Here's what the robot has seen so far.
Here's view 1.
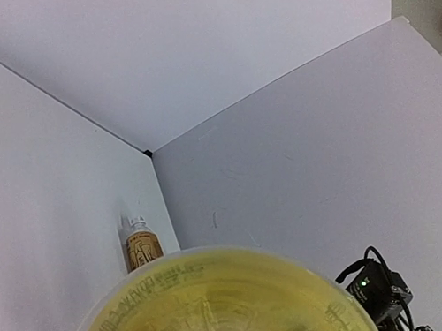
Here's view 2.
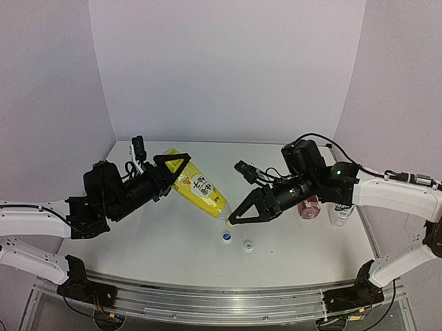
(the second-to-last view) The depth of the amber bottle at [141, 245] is 0.551 m.
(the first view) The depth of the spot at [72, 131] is 0.611 m.
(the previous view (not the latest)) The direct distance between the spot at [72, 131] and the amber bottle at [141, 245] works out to 0.297 m.
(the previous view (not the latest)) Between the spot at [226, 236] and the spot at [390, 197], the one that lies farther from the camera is the spot at [226, 236].
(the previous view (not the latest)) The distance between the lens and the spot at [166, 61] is 0.694 m.
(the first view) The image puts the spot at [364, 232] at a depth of 0.676 m.
